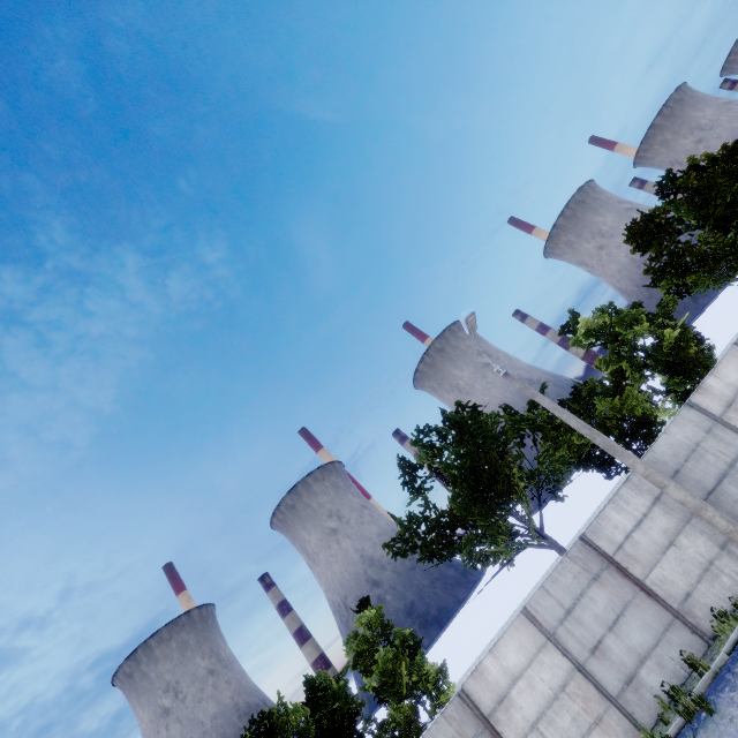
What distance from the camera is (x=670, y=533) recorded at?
11.0 meters

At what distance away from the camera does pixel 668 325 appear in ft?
51.0

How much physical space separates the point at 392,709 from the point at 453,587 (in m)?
68.9

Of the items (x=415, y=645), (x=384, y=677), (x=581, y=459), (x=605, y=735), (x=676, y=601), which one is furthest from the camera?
(x=581, y=459)

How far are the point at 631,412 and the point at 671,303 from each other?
490 centimetres

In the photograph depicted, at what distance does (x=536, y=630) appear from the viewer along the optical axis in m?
10.9

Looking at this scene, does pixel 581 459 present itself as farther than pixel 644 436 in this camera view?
Yes

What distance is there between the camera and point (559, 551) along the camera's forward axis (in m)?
14.8

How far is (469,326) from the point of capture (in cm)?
1187

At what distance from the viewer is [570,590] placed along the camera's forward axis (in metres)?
11.1

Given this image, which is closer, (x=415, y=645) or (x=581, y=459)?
(x=415, y=645)

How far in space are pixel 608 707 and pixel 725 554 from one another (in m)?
5.40

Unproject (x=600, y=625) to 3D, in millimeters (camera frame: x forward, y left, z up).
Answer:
(10602, -6643, -7371)

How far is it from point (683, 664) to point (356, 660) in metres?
11.4

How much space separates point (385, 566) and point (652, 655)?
254 feet

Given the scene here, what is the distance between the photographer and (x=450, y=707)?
10.5 m

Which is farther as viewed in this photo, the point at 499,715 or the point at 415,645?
the point at 415,645

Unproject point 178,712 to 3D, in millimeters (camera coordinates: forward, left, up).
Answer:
(78188, 40438, -72690)

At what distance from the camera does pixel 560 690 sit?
10242 mm

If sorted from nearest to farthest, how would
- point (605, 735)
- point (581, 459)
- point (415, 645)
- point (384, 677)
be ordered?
point (605, 735) → point (384, 677) → point (415, 645) → point (581, 459)

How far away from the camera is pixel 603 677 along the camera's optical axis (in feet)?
33.3

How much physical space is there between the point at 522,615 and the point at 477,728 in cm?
315

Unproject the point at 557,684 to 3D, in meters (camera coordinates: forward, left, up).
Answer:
(10.30, -5.27, -8.81)
